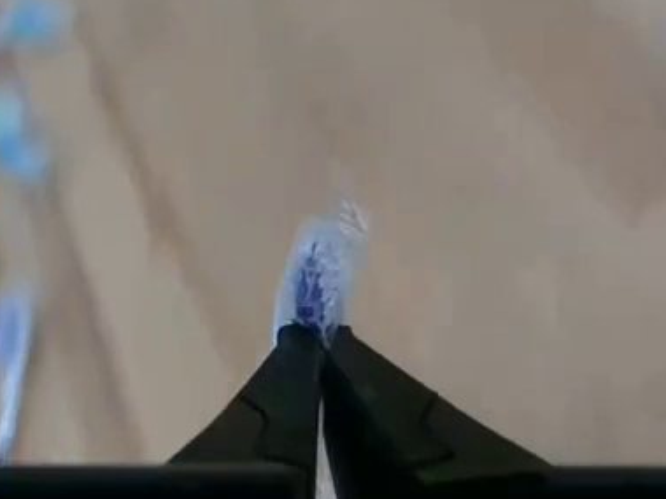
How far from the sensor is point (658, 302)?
18.6 centimetres

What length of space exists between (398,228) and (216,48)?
5.32 inches

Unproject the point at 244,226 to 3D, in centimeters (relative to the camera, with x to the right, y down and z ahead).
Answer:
(-3.7, -0.9, 23.3)

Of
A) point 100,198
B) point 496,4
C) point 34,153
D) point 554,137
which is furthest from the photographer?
point 34,153

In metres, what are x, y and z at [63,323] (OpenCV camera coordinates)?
(-0.121, 0.033, 0.240)

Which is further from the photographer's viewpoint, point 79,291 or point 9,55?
point 9,55

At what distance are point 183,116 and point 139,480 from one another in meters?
0.251

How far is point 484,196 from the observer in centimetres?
21.2

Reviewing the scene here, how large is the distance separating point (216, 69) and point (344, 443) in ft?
0.742

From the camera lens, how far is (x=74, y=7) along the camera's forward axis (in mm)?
317

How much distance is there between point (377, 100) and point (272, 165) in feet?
0.167

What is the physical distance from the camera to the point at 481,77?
0.230 m

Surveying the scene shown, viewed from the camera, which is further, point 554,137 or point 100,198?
point 100,198

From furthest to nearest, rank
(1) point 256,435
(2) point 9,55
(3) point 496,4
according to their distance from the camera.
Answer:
(2) point 9,55 → (3) point 496,4 → (1) point 256,435

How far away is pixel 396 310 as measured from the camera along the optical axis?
20.5cm

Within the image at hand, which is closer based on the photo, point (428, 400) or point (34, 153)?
point (428, 400)

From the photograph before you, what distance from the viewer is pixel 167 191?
0.251 m

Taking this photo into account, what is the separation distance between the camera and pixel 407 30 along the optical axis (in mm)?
247

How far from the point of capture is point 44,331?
0.791 ft

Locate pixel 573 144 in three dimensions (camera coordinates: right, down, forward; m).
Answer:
(0.083, -0.037, 0.211)

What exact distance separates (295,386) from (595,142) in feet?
0.564

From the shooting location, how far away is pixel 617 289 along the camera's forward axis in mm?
190

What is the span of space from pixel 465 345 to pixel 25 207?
0.724ft
